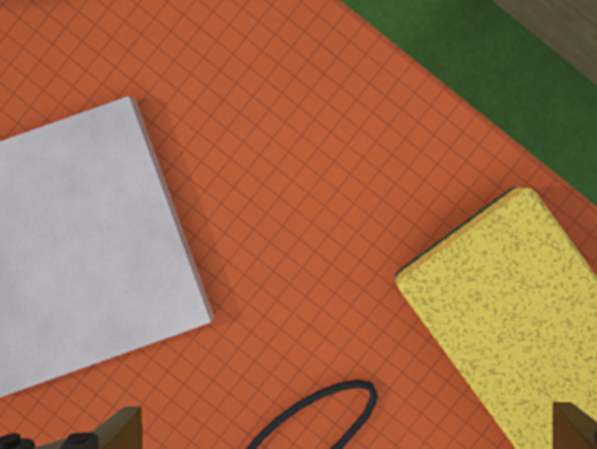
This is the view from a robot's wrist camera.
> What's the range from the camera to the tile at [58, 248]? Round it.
0.26 metres
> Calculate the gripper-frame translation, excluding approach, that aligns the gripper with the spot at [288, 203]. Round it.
left by 0.03 metres, then up by 0.05 metres
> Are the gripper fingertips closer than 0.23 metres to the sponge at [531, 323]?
yes
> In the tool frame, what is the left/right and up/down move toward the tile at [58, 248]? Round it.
left by 0.13 metres, then up by 0.03 metres
